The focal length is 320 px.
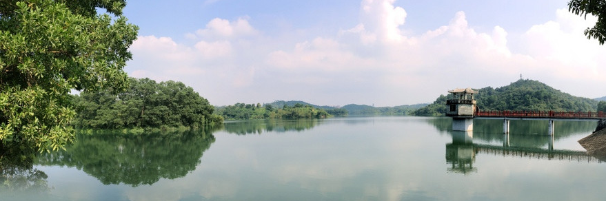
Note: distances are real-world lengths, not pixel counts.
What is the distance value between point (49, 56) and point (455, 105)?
45.3 metres

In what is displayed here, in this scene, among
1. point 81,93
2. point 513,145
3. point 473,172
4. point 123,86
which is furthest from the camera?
point 81,93

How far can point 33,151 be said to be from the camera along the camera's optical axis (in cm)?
1571

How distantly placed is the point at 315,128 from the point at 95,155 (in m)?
44.4

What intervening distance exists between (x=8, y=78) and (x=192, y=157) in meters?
15.5

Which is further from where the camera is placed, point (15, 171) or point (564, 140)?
point (564, 140)

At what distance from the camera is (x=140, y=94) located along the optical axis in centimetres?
6133

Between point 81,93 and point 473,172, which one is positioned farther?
point 81,93

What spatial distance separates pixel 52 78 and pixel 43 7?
2.35m

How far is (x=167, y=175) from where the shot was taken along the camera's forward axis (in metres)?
18.8

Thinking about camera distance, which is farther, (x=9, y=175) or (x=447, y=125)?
(x=447, y=125)

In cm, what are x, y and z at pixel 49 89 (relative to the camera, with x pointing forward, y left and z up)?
(1107, 833, 37)

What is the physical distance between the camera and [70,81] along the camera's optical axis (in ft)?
37.3

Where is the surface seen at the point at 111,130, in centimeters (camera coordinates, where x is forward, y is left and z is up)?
(5314, 3049, -483)

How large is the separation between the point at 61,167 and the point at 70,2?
488 inches

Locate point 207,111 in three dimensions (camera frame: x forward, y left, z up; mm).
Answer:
(70409, 20181, -2333)

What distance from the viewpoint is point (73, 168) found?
2136 centimetres

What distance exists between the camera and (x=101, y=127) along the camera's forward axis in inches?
2139

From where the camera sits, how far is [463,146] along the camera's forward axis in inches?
1285

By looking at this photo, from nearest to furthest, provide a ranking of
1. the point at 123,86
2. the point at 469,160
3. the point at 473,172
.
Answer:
the point at 123,86 → the point at 473,172 → the point at 469,160

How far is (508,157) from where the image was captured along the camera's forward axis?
24.3m

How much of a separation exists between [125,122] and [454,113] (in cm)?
5139

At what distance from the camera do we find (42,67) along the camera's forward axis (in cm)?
1023
